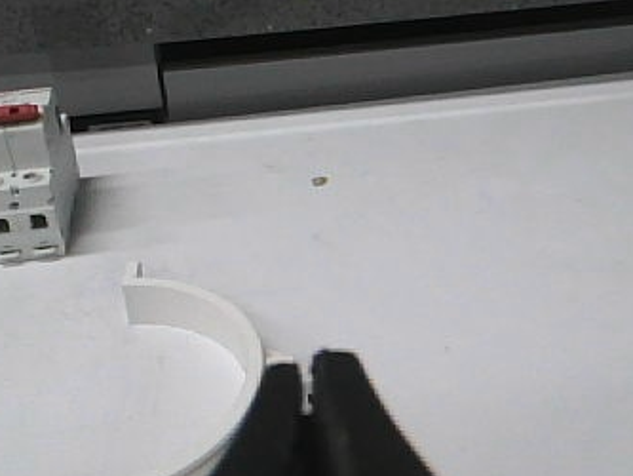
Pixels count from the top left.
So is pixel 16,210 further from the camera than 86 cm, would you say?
No
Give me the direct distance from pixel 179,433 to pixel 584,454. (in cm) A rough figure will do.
That's roughly 15 cm.
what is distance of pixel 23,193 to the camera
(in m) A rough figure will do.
Its depth is about 0.43 m.
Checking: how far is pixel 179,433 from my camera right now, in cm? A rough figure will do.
Depth: 36 cm.
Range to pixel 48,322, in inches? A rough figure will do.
About 16 in.
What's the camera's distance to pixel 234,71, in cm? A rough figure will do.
The camera is 57 cm from pixel 234,71.
